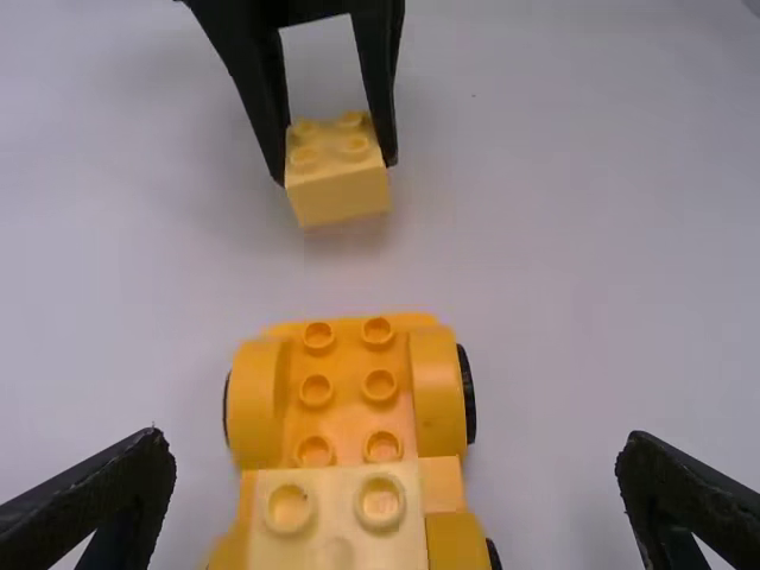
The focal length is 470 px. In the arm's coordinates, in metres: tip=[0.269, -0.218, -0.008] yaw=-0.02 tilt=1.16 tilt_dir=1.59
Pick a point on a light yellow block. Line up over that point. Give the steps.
Light yellow block: pixel (339, 523)
Going straight down, the gripper lands at: (392, 457)
Error right in the picture ≈ -0.010 m
Error up in the picture ≈ -0.013 m
Picture right, in the arm's axes = (cos(yaw), sin(yaw)) = (cos(-0.02), sin(-0.02)) = (1.000, -0.020)
Picture up, in the arm's axes = (-sin(yaw), cos(yaw)) = (0.020, 1.000)
Move = error right * picture right + error up * picture up = -0.010 * (1.000, -0.020) + (-0.013) * (0.020, 1.000) = (-0.010, -0.013) m
Goal = tip + move = (0.269, -0.218) + (-0.010, -0.013) = (0.259, -0.231) m
Distance to move = sqrt((-0.010)^2 + (-0.013)^2) = 0.016 m
Already lined up (within 0.02 m)? 0.016 < 0.02, so yes
